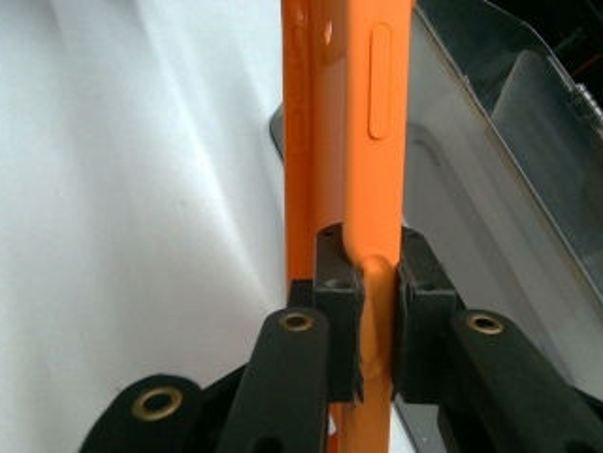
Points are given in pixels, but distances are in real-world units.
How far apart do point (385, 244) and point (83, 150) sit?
13.0 cm

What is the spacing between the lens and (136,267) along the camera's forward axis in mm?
146

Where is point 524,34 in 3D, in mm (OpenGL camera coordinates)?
(145, 124, -256)

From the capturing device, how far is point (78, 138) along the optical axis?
6.25 inches

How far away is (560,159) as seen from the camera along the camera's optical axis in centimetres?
29.4

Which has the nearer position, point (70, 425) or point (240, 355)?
point (70, 425)

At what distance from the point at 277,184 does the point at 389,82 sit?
5.33 inches

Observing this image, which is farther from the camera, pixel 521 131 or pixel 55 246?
pixel 521 131

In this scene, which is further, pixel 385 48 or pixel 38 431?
pixel 38 431

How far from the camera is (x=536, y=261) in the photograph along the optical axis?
0.313 meters

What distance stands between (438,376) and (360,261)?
0.083 feet

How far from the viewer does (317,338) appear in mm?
64

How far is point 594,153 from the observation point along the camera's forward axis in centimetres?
25.5

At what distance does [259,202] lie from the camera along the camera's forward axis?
0.626 ft

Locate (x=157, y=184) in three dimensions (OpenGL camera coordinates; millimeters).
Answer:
(-57, 17, -167)

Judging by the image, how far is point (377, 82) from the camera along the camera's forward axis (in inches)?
2.76

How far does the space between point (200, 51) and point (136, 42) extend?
0.109 ft
